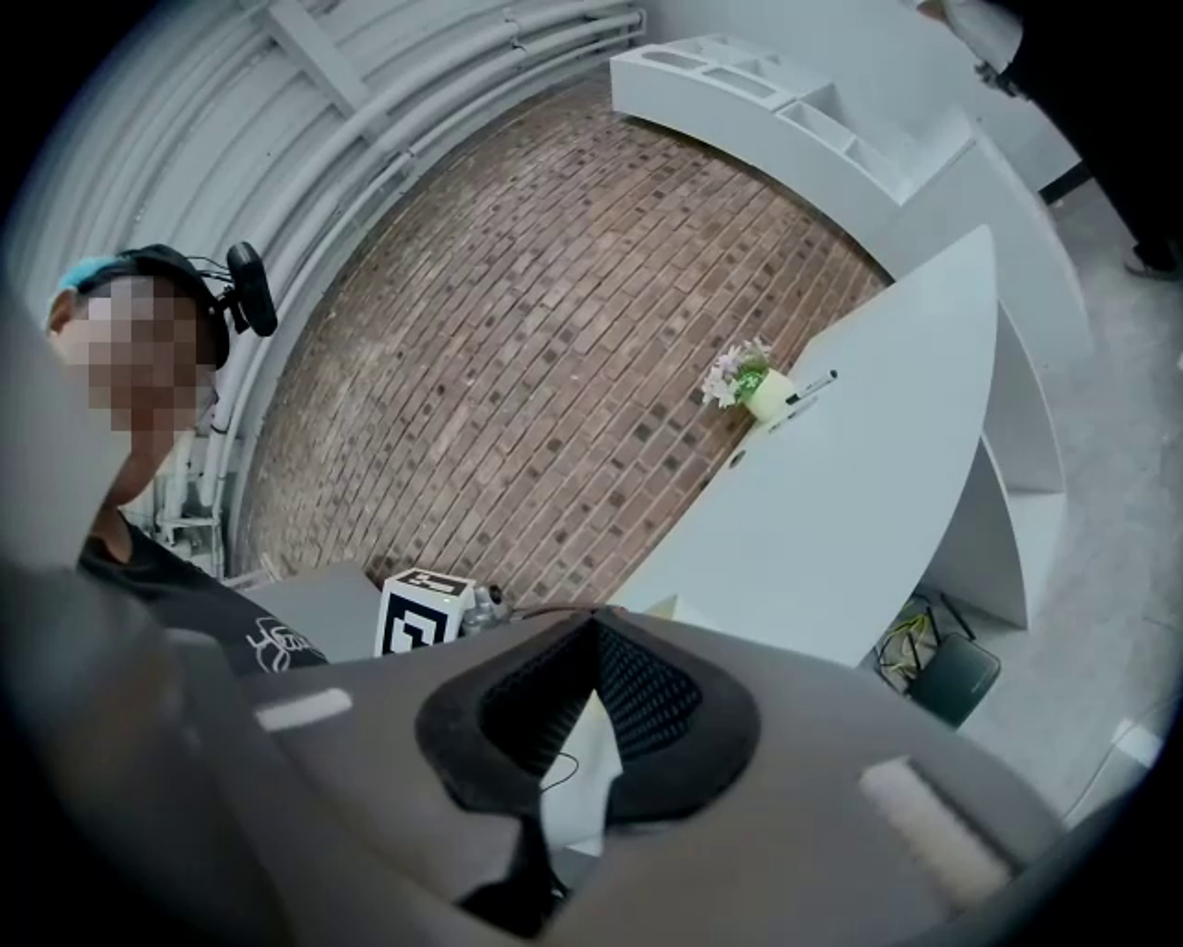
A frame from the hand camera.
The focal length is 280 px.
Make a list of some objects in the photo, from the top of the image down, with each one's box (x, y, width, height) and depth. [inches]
1. potted flower: [702, 338, 93, 86]; 23.1 in
2. white marker cube: [375, 568, 100, 89]; 6.3 in

